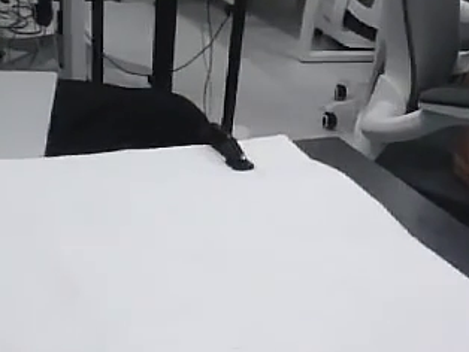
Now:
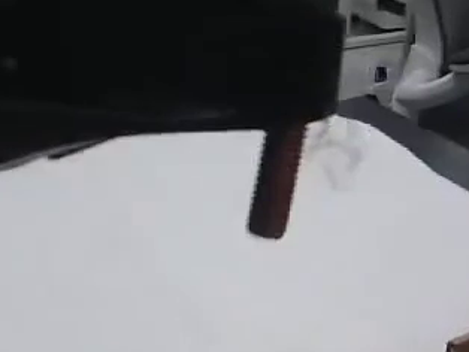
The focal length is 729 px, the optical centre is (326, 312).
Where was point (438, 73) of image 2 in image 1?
[405, 108]
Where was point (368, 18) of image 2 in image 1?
[331, 34]
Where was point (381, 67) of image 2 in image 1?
[341, 85]
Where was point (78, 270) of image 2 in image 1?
out of view
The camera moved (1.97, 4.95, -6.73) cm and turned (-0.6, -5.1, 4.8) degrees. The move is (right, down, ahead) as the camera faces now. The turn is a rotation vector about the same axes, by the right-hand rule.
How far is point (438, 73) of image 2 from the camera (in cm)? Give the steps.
Match in image 1: (405, 108)
Lens distortion: small
Corrected for the turn = (405, 108) rotated by (0.6, 5.1, -4.8) degrees = (454, 88)
Shift in x = 454 − 438 = 16 px
Pixels from centre = 454 − 326 = 128 px
Depth = (focal length × move right − pixels from centre × move ahead) / shift = (729 × 1.97 − 128 × (-6.73)) / 16 = (1436.13 − (-861.44)) / 16 = 2297.57 / 16 = 143.6 cm
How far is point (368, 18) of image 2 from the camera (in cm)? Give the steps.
Match in image 1: (331, 34)
Lens distortion: small
Corrected for the turn = (331, 34) rotated by (0.6, 5.1, -4.8) degrees = (372, 22)
Shift in x = 372 − 368 = 4 px, too small to triangulate
Depth by eye ≈ 345.2 cm
